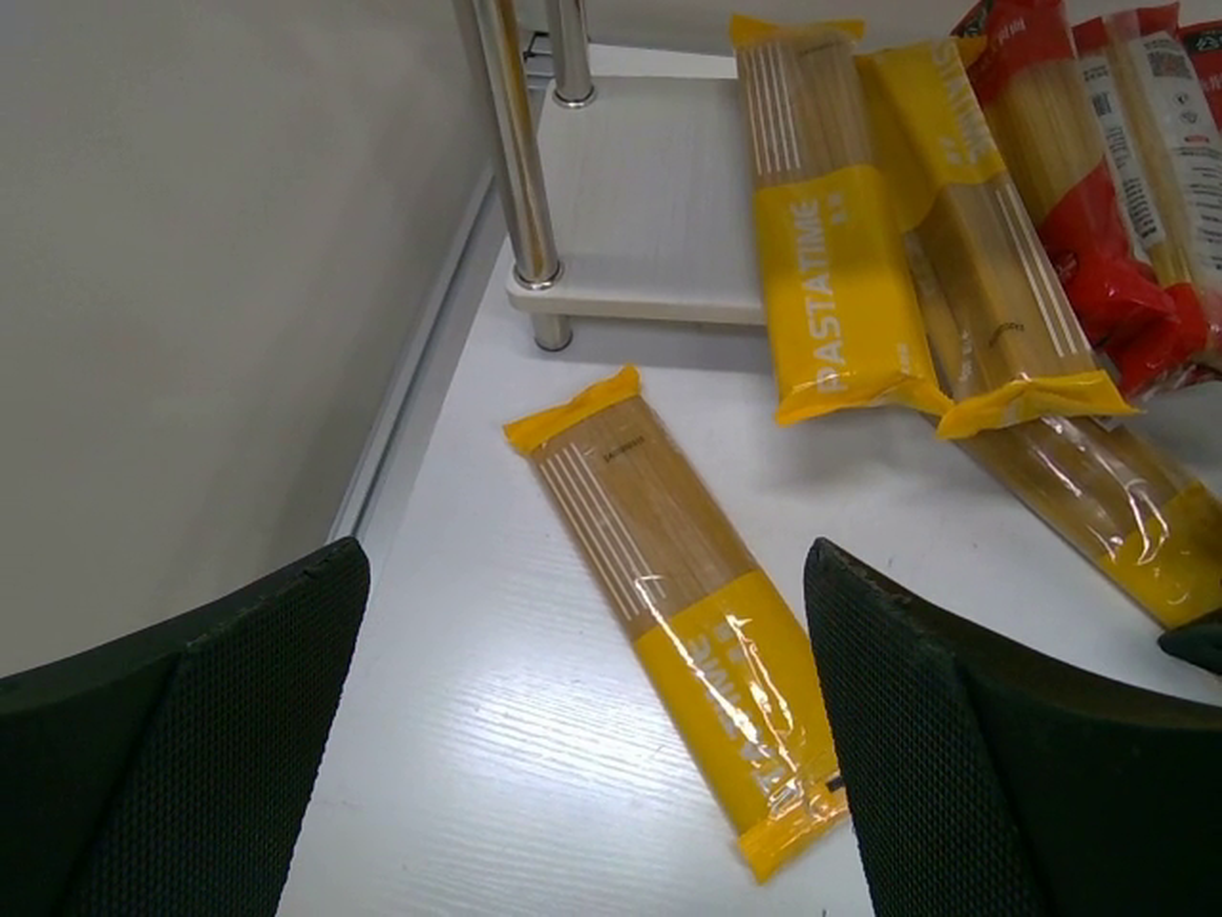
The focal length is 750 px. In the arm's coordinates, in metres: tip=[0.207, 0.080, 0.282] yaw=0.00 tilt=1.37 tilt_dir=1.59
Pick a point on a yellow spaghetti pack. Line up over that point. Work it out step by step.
Yellow spaghetti pack: at (722, 650)
Going straight down, the gripper lands at: (627, 743)
Offset right in the image ≈ 0.049 m
Offset up in the image ≈ 0.042 m
Image right, in the arm's axes = (cos(yaw), sin(yaw)) = (cos(0.00), sin(0.00)) = (1.000, 0.000)
Image up, in the arm's axes = (-sin(yaw), cos(yaw)) = (0.000, 1.000)
Move = offset right · image right + offset up · image up = 0.049 · (1.000, 0.000) + 0.042 · (0.000, 1.000) = (0.049, 0.042) m
New position = tip + move = (0.207, 0.080) + (0.049, 0.042) = (0.256, 0.122) m
Length of the move = √(0.049² + 0.042²) = 0.065 m
Lined up before moving (within 0.02 m)? 0.065 ≥ 0.02, so no
